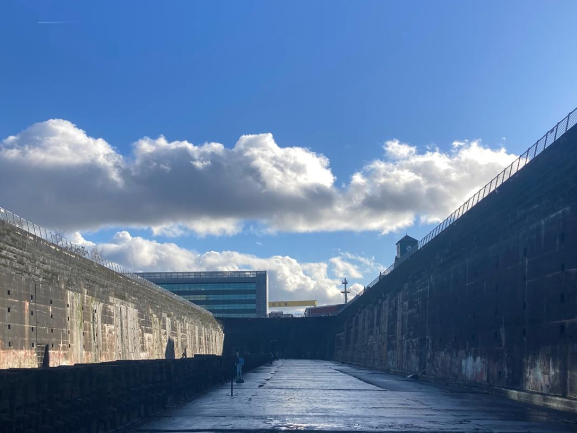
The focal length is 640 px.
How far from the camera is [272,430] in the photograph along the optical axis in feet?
52.3

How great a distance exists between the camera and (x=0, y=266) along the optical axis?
3431 centimetres

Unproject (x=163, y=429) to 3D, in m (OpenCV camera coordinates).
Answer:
(-3.25, 5.54, 16.53)

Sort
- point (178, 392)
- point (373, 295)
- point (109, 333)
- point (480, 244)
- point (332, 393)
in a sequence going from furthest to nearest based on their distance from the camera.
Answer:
point (373, 295), point (109, 333), point (480, 244), point (332, 393), point (178, 392)

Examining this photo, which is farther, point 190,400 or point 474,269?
point 474,269

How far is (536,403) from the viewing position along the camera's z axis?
2622cm

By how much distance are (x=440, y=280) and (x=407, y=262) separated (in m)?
12.5

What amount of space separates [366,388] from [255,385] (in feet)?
20.3

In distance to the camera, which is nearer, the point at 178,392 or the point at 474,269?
the point at 178,392

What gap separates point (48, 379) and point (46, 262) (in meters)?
30.0

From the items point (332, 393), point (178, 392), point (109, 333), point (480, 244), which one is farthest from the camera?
point (109, 333)

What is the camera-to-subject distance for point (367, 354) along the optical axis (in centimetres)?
7767

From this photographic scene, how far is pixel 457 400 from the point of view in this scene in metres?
26.8

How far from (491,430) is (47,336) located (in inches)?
1211

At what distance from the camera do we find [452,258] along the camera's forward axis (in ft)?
146

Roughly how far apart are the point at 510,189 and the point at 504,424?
58.2ft

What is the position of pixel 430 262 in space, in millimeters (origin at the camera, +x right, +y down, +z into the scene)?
(11413, 3694, 51333)

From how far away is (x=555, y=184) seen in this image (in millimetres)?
27302

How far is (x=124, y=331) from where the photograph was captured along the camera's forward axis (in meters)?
57.5

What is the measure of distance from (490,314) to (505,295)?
2.60 metres

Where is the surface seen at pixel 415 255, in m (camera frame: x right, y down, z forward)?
(11.30, 3.47, 56.83)

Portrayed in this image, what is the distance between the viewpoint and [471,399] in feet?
91.0

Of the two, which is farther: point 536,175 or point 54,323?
point 54,323
